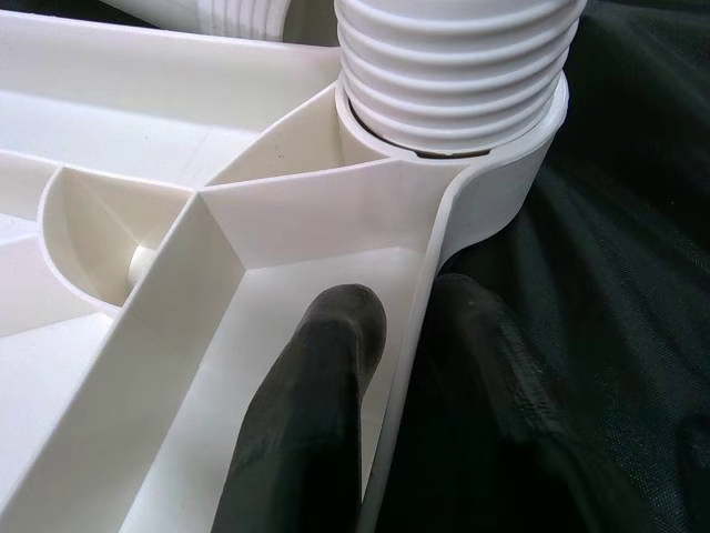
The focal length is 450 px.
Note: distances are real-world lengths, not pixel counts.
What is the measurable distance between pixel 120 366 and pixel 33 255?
0.05 m

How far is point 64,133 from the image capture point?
18.7 cm

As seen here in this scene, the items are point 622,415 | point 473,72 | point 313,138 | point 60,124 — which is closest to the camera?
point 473,72

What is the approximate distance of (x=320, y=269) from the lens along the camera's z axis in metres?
0.14

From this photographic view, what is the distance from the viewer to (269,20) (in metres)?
0.14

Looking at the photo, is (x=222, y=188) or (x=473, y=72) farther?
(x=222, y=188)

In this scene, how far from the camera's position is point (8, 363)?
137 millimetres

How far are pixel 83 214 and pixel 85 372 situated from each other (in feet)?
0.19

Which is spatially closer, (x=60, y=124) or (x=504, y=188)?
(x=504, y=188)

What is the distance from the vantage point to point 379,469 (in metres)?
0.07

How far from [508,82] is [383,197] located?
3.7cm

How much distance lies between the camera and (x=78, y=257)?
0.13 m

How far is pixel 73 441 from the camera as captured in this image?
0.294 feet

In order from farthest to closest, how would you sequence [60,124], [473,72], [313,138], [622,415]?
[60,124] → [313,138] → [622,415] → [473,72]

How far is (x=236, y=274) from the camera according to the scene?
141 millimetres

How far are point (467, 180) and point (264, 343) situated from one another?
73 mm

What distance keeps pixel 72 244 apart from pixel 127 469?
0.06m

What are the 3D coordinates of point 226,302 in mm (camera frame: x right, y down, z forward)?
(-40, 12, 137)

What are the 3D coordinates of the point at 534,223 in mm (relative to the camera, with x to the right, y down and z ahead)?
(50, -12, 130)

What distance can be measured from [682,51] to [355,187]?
0.14 meters

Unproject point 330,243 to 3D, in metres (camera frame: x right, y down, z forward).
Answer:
(-0.008, -0.006, 0.133)

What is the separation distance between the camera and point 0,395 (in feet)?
0.43

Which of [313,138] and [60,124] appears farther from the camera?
[60,124]
